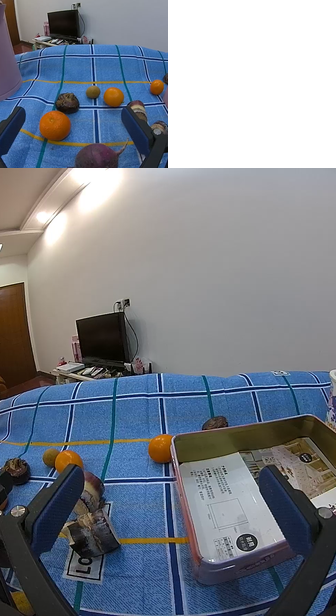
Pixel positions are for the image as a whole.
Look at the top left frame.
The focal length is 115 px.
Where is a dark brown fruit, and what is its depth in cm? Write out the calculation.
Pixel: (67, 102)
Edges: (54, 103), (79, 103)
Apparent size = 79 - 54 = 25 px
True size ~ 4.4 cm
Depth = focal length * true size / apparent size = 115 * 4.4 / 25 = 20.2 cm
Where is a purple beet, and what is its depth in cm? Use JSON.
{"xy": [96, 163], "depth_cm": 8.6}
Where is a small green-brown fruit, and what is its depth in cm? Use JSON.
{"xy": [92, 91], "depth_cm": 23.0}
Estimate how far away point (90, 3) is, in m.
1.416
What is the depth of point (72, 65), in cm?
30.9
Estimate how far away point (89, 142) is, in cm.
15.0
